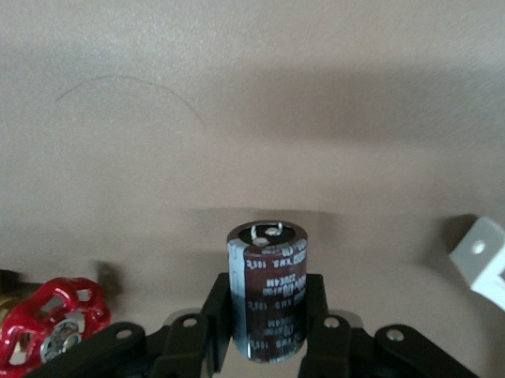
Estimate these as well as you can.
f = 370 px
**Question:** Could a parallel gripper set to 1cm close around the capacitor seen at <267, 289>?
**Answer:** No

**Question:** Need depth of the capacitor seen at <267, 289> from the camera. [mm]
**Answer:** Estimated at 129mm.

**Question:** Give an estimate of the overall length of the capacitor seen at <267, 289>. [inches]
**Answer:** close to 2.1in

